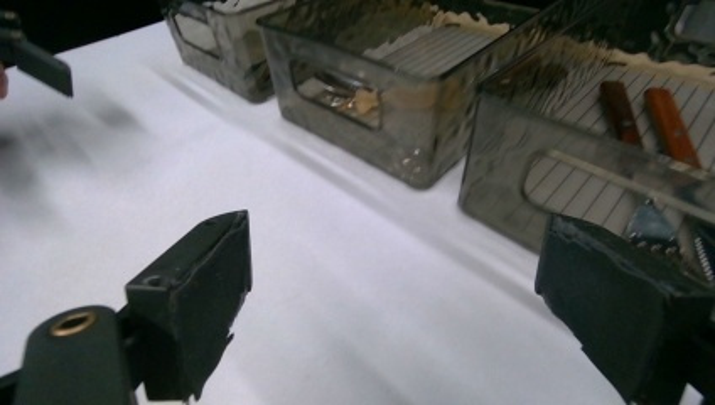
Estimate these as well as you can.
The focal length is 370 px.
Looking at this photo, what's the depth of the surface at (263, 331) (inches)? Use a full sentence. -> The surface at (263, 331) has a depth from the camera of 6.8 inches.
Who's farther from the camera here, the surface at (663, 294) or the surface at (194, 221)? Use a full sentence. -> Comparing how far the surface at (663, 294) and the surface at (194, 221) are from the camera, the farther is the surface at (194, 221).
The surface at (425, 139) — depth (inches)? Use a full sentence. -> The estimated depth of the surface at (425, 139) from the camera is 8.1 inches.
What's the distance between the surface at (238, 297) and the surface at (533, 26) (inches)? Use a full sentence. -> Going straight from the surface at (238, 297) to the surface at (533, 26) covers 9.3 inches.
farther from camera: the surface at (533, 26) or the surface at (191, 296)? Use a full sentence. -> Of the surface at (533, 26) and the surface at (191, 296), the one with the larger depth is the surface at (533, 26).
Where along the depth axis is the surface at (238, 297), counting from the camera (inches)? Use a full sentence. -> The surface at (238, 297) appears at a camera distance of 3.5 inches.
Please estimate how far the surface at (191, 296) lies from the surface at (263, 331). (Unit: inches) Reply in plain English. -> Straight-line distance, the surface at (191, 296) to the surface at (263, 331): 4.7 inches.
